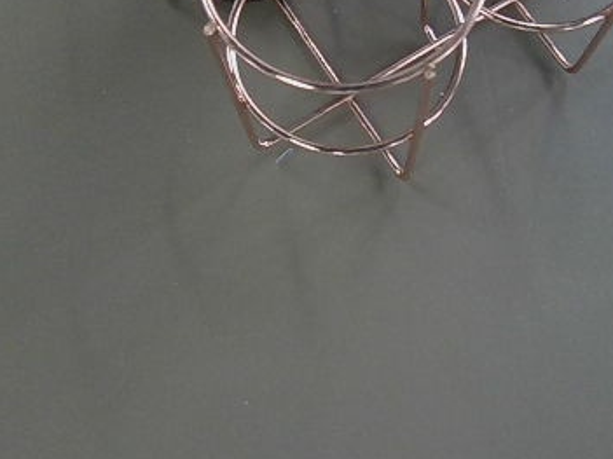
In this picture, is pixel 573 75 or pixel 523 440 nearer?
pixel 523 440

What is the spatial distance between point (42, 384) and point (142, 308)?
1.85 inches

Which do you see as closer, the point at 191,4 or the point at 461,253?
the point at 461,253

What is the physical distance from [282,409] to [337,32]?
163 mm

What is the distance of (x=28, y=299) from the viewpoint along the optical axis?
1.120ft

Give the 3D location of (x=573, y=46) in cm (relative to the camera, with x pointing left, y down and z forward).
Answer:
(-11.9, -8.2, 35.0)

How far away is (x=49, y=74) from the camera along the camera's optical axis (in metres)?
0.361

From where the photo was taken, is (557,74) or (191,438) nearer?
(191,438)

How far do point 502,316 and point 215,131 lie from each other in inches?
5.65

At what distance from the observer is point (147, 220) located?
345 millimetres

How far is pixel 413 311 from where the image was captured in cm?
33.1

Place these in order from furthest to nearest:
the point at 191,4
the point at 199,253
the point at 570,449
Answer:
1. the point at 191,4
2. the point at 199,253
3. the point at 570,449

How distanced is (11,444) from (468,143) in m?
0.218

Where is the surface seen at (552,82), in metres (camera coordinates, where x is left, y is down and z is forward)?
(-0.108, -0.065, 0.347)

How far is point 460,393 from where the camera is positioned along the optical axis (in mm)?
323

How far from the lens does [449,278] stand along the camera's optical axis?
1.091ft

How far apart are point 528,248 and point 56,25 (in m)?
0.227

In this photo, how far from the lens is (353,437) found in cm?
32.2

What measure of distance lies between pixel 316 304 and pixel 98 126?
0.396ft

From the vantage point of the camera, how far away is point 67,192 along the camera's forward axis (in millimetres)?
350

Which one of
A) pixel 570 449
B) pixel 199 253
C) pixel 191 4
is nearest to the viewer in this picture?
pixel 570 449

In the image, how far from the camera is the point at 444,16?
1.166ft

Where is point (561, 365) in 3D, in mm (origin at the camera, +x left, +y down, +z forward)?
(-102, 55, 323)
